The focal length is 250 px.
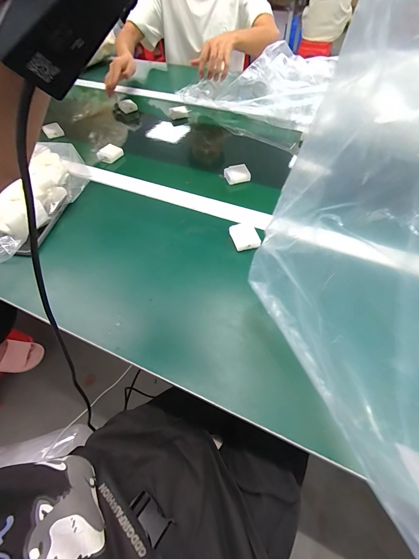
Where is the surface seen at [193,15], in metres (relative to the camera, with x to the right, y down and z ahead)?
(-0.058, -0.947, 0.901)

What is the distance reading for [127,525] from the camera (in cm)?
28.2

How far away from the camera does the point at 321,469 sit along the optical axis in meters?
0.814

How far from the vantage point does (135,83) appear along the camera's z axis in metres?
0.906

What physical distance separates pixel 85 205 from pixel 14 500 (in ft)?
1.531

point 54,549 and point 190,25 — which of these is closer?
point 54,549

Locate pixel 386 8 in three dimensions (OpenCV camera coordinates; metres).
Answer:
(0.387, -0.593, 0.549)

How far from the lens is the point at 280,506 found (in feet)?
1.164

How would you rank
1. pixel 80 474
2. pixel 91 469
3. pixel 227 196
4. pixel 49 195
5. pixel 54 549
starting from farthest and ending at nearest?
pixel 227 196 > pixel 49 195 > pixel 91 469 > pixel 80 474 > pixel 54 549

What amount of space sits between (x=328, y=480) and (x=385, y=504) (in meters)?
0.763

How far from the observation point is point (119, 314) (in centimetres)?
62.8

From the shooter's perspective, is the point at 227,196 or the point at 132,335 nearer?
the point at 227,196

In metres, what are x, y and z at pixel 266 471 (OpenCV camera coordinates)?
(0.082, 0.276, 0.362)

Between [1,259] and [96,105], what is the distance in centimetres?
87.7

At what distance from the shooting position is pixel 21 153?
183 millimetres

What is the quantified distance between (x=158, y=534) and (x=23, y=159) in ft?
1.397

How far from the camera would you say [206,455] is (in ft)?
1.249

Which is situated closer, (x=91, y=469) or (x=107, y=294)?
(x=91, y=469)

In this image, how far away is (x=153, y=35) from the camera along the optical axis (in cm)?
95.0

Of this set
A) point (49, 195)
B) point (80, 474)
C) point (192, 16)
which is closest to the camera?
point (80, 474)

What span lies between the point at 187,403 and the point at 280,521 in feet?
0.714

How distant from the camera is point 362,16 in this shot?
559 millimetres

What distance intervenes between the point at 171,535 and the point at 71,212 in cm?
54.6
